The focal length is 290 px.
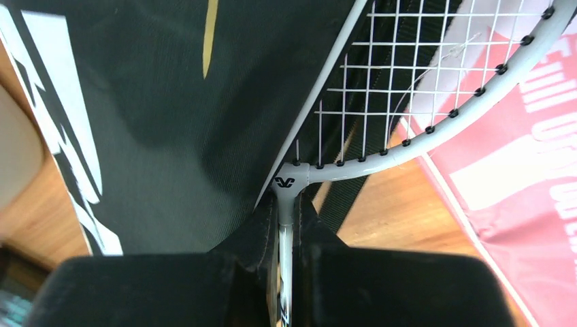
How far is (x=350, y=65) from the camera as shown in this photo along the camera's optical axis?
0.448 feet

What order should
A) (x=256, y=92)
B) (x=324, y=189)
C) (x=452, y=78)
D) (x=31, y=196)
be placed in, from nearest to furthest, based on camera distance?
(x=256, y=92)
(x=452, y=78)
(x=324, y=189)
(x=31, y=196)

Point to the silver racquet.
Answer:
(435,129)

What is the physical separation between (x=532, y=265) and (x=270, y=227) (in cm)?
17.5

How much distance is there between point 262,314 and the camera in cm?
6.3

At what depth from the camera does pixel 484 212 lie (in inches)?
6.49

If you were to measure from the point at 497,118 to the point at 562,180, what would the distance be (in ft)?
0.156

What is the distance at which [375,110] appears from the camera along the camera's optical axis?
0.479ft

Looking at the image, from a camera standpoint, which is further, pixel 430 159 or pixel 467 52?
pixel 430 159

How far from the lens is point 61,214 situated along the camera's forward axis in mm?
313

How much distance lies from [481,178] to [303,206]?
0.351ft

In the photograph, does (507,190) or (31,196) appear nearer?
(507,190)

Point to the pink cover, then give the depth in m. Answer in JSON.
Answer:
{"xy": [523, 184], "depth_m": 0.152}

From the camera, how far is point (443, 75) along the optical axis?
0.450ft

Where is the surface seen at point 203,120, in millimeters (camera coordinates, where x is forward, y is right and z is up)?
(119, -33, 17)

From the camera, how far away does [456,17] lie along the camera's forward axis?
0.125 meters

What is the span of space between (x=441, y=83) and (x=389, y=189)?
0.075 metres

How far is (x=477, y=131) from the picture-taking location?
14.6 cm

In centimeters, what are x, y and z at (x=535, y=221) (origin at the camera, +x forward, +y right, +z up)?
(15.8, 13.7, -3.2)
